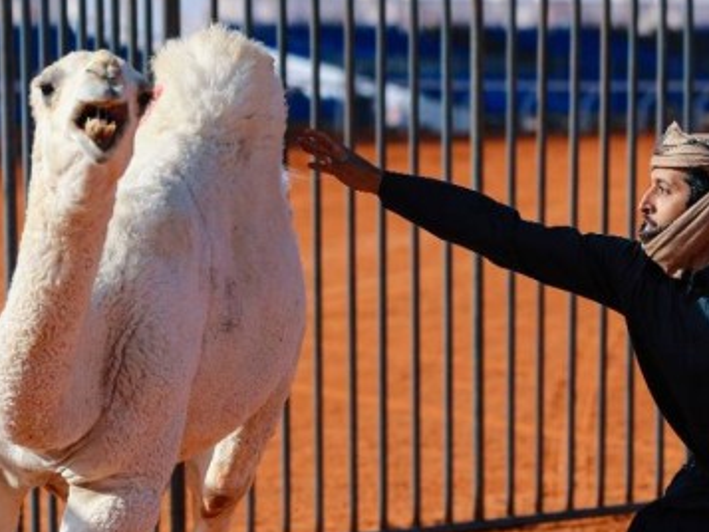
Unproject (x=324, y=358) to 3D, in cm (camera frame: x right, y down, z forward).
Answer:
(-23, 71, 3150)

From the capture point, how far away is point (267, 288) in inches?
458

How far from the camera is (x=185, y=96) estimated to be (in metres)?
12.0

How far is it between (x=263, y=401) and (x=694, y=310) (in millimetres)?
2139

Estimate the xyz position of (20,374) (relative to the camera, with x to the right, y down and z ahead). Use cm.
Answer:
(-72, 23, 881)

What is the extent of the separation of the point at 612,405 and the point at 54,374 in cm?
1807

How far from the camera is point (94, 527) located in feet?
30.8

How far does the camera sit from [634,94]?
1974 centimetres

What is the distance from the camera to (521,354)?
3116 centimetres

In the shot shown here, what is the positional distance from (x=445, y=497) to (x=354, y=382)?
1016mm

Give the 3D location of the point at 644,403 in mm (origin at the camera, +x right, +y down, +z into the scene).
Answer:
(1916, 912, 26967)

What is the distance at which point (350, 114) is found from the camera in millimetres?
19028

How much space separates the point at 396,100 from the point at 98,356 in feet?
220

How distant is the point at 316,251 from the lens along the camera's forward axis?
62.7 ft

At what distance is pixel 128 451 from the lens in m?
9.52

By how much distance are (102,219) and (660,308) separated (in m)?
2.34

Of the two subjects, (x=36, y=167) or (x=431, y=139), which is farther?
(x=431, y=139)

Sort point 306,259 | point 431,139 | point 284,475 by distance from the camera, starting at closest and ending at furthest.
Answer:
point 284,475 < point 306,259 < point 431,139

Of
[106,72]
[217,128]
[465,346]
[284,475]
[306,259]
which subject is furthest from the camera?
[306,259]

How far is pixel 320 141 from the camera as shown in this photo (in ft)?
37.0

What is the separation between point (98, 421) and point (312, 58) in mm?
9454

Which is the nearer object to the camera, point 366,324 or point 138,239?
point 138,239

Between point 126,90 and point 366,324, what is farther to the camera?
point 366,324
